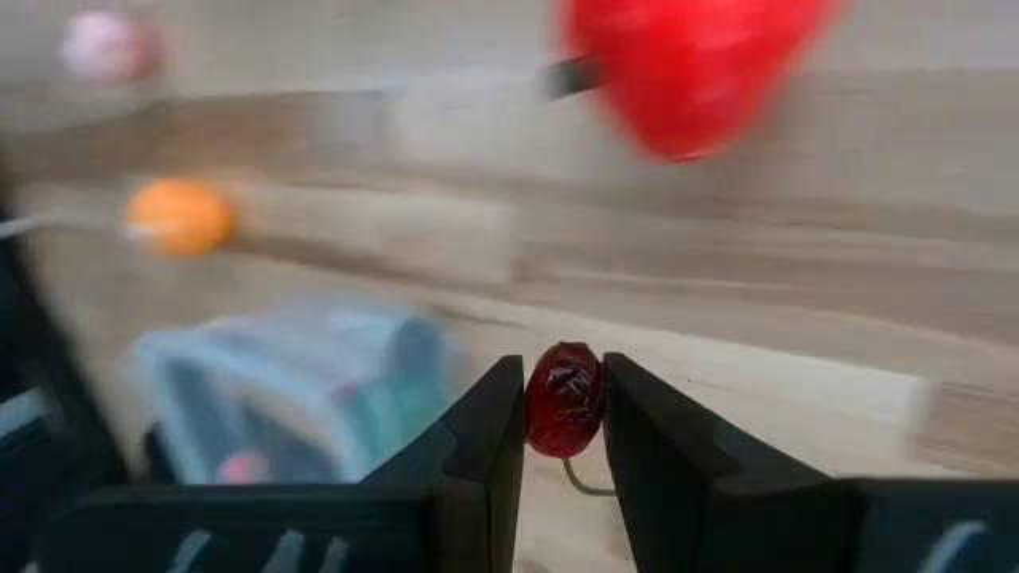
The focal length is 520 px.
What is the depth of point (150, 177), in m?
0.32
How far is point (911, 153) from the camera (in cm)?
14.1
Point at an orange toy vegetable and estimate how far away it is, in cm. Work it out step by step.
Pixel: (179, 215)
Opposite edges: (126, 218), (233, 218)
Apparent size = 233 - 126 = 107 px
Real size ≈ 5.8 cm
Distance from the camera = focal length × real size / apparent size = 520 × 5.8 / 107 = 28.2 cm
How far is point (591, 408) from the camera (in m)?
0.10
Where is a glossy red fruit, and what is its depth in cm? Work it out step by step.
Pixel: (564, 398)
Opposite edges: (565, 343), (565, 457)
Apparent size = 457 - 343 = 114 px
Real size ≈ 2.3 cm
Distance from the camera = focal length × real size / apparent size = 520 × 2.3 / 114 = 10.5 cm
